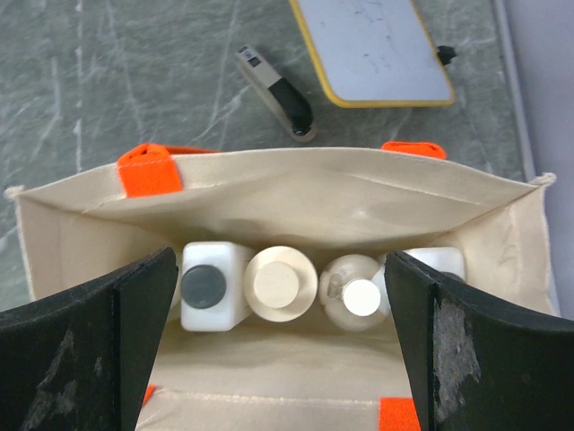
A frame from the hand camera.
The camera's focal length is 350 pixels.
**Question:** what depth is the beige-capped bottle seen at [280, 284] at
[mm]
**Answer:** Around 301 mm.

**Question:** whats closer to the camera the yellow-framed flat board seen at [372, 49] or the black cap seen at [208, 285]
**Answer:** The black cap.

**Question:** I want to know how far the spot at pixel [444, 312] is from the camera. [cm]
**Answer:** Around 9.5 cm.

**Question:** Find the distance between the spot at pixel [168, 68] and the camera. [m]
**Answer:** Around 0.508 m.

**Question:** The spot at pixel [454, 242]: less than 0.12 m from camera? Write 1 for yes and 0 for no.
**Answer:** 0

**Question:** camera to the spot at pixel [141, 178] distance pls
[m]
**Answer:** Around 0.236 m.

